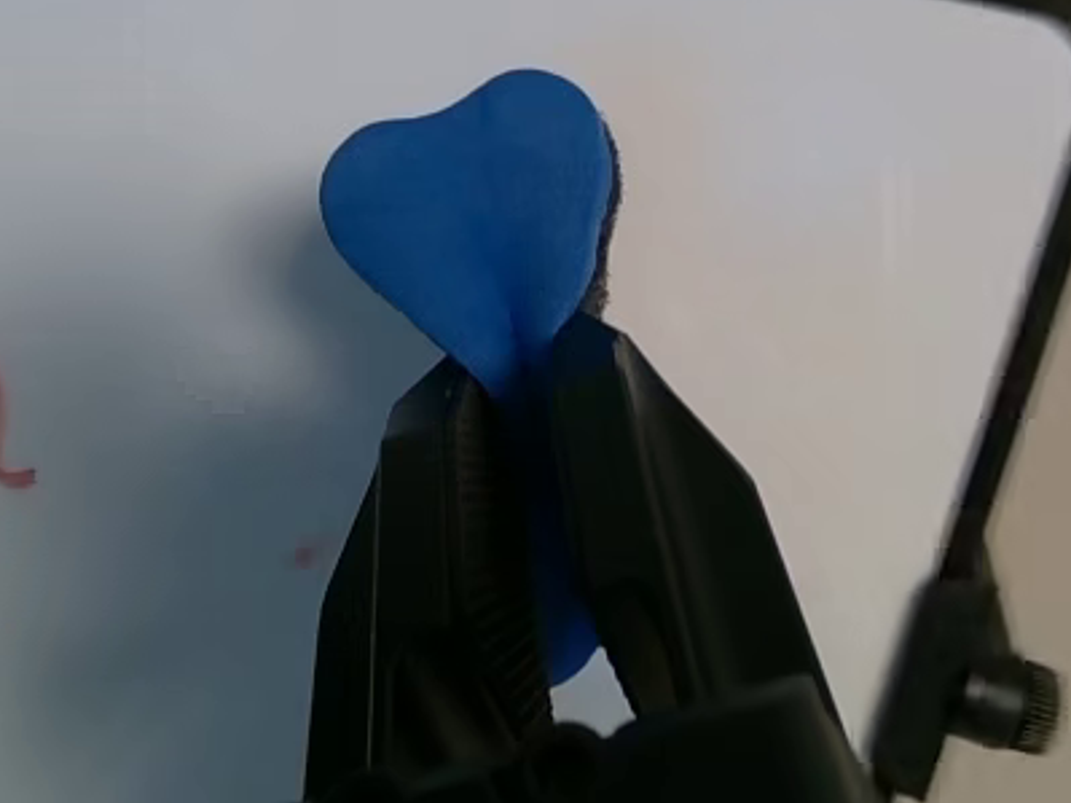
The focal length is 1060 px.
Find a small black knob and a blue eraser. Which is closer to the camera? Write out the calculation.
Small black knob: pixel (1013, 704), depth ≈ 16.6 cm
Blue eraser: pixel (471, 208), depth ≈ 12.8 cm
Compare the depths: 12.8 < 16.6
Answer: blue eraser
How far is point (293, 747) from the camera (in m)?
0.191
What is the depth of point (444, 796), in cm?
6.9
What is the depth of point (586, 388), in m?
0.111
